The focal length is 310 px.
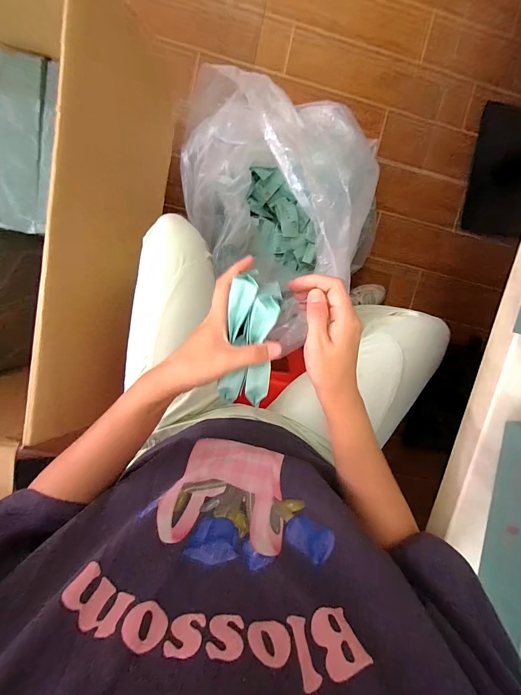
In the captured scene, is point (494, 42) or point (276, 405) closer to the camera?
point (276, 405)

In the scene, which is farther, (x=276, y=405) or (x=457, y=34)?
(x=457, y=34)

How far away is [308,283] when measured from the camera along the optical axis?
12.14 inches

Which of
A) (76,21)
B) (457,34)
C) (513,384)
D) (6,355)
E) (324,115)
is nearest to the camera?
(513,384)

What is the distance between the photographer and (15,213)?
2.301 ft

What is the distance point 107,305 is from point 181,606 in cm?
52.3

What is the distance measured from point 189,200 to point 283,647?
0.72m

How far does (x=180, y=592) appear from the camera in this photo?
0.693 ft

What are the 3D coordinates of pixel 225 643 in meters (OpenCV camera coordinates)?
(-0.020, 0.170, 0.176)

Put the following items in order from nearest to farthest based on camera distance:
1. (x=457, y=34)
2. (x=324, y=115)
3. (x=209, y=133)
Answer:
1. (x=324, y=115)
2. (x=209, y=133)
3. (x=457, y=34)

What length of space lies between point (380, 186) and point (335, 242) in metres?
0.66

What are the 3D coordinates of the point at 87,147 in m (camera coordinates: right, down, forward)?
(-0.275, -0.319, 0.489)

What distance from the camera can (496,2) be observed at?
0.92 metres

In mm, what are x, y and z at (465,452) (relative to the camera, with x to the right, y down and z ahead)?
(236, 121, 355)

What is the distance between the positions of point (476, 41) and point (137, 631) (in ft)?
4.78

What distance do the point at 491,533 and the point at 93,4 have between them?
0.88 meters

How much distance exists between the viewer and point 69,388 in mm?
544

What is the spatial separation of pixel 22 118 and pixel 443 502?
102.8cm

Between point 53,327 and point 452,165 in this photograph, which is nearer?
point 53,327

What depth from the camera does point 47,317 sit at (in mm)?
482

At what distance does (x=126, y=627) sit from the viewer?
0.18m

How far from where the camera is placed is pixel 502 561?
12.97 inches

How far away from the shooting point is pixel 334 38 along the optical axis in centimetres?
95.9
